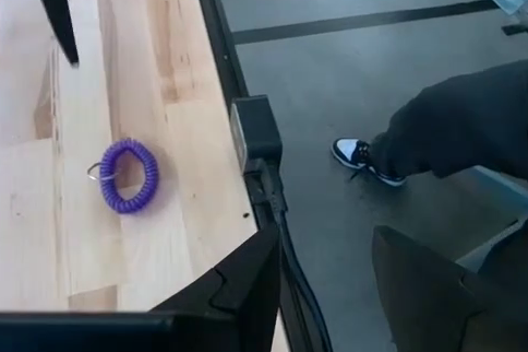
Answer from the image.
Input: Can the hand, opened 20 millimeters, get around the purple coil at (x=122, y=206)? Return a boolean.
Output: False
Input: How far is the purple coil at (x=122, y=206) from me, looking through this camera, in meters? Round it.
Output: Its depth is about 0.25 meters.
